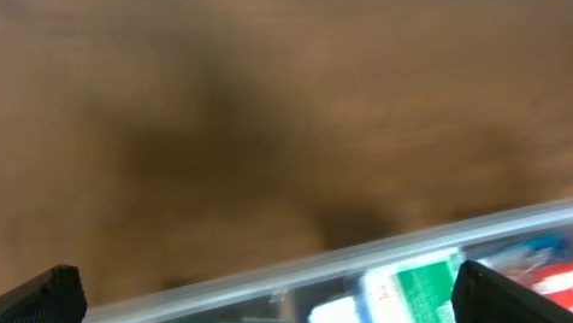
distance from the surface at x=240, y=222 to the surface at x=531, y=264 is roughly 16.9 cm
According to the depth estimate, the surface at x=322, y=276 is 24.4 cm from the camera.
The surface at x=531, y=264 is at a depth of 23.2 cm.
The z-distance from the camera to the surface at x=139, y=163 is 24.5 cm.
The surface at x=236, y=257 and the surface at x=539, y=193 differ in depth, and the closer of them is the surface at x=236, y=257.
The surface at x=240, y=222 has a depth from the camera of 24.5 cm.
